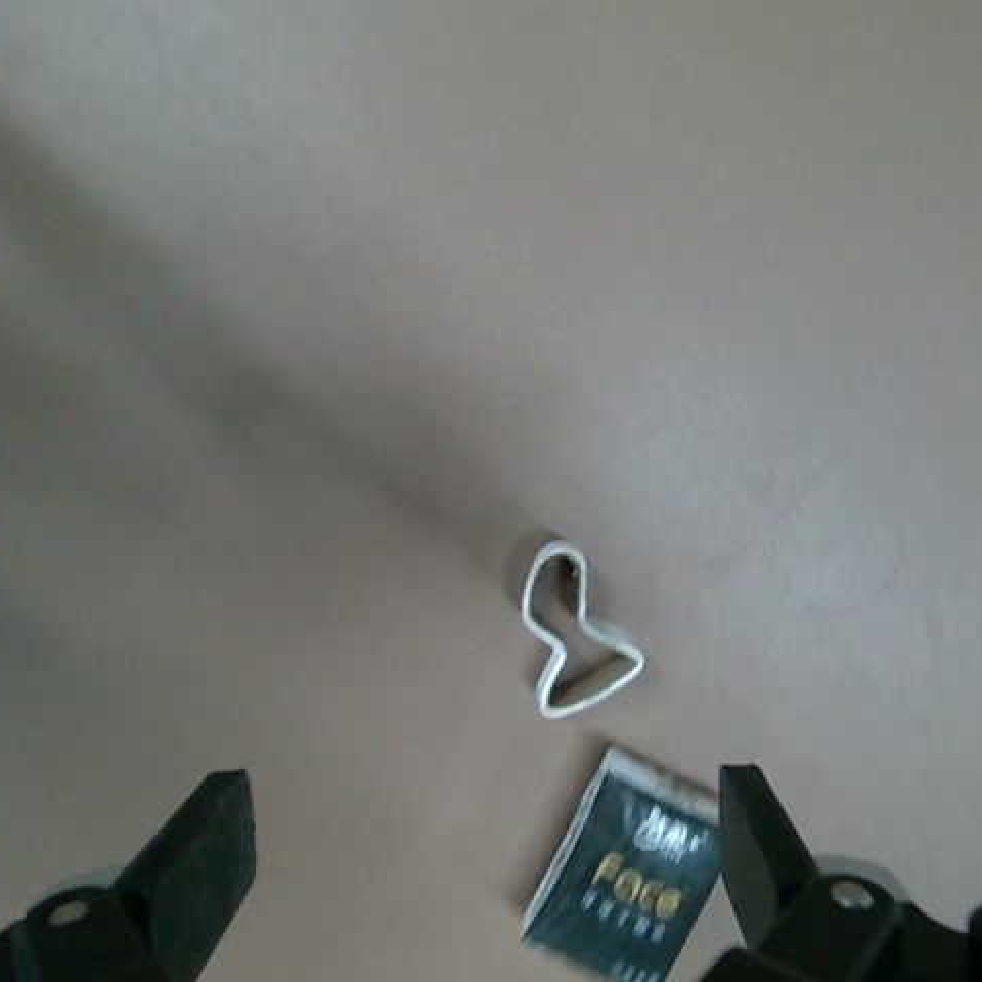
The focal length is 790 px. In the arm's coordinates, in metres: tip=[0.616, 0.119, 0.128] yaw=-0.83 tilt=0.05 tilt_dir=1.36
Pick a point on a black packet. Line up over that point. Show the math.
Black packet: at (629, 872)
Spot straight below the gripper: (515, 631)
Gap right in the image ≈ 0.040 m
Gap up in the image ≈ -0.080 m
Image right, in the arm's axes = (cos(yaw), sin(yaw)) = (cos(-0.83), sin(-0.83)) = (0.675, -0.738)
Image up, in the arm's axes = (-sin(yaw), cos(yaw)) = (0.738, 0.675)
Move = gap right · image right + gap up · image up = 0.040 · (0.675, -0.738) + (-0.080) · (0.738, 0.675) = (-0.032, -0.084) m
New position = tip + move = (0.616, 0.119) + (-0.032, -0.084) = (0.584, 0.035) m
Distance to move = √((-0.032)² + (-0.084)²) = 0.090 m
Lined up before the move (within 0.02 m)? 0.090 ≥ 0.02, so no
